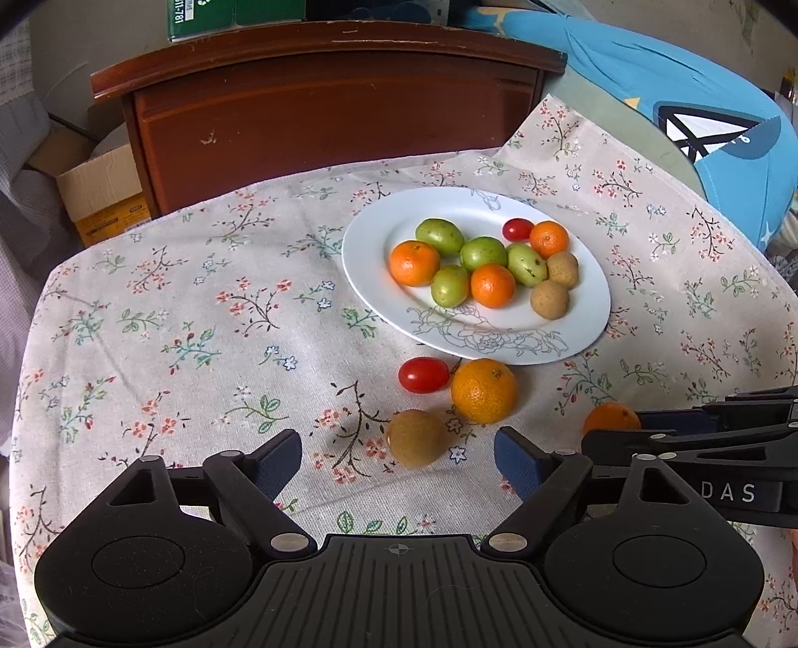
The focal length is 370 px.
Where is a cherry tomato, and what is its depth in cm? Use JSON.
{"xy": [424, 374], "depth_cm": 19.4}
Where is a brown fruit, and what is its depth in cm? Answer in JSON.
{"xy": [416, 437], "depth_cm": 16.1}
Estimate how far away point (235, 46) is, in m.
0.200
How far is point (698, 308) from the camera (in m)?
0.277
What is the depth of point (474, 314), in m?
0.237
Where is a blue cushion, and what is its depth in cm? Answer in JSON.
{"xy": [673, 109], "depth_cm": 23.3}
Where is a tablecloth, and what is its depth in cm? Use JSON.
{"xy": [174, 324], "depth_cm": 21.8}
